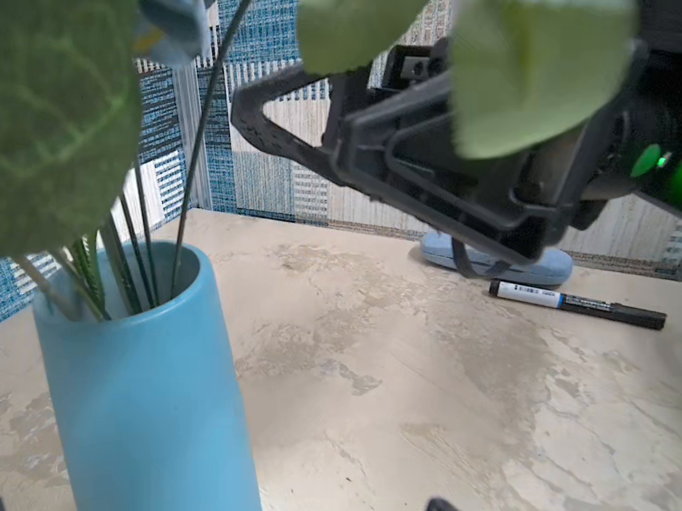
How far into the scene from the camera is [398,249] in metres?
0.684

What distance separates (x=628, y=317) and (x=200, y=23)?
556 millimetres

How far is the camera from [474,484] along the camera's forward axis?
0.349 metres

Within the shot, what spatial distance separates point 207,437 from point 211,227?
2.111 ft

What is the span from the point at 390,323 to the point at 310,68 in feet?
1.338

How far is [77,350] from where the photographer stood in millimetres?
122

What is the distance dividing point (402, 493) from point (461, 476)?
4.8 cm

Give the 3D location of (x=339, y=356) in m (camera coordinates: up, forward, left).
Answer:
(-0.098, 0.464, 0.005)

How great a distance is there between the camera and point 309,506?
1.029 ft

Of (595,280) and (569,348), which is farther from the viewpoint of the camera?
(595,280)

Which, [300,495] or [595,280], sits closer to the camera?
[300,495]

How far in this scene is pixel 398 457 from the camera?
1.185 feet

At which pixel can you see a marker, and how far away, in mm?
(576,305), 551 mm

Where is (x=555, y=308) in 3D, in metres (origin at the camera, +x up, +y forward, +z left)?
(-0.056, 0.558, -0.220)

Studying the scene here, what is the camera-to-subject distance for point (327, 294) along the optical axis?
0.570m

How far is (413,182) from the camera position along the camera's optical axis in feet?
0.497

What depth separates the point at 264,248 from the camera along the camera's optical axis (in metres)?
0.683

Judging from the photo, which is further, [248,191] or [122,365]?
[248,191]
